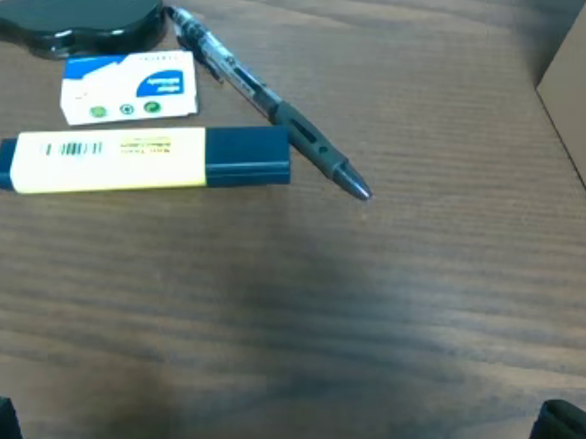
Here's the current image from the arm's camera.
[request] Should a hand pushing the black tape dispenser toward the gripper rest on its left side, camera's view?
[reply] Yes
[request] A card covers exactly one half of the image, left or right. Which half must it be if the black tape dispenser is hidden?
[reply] Left
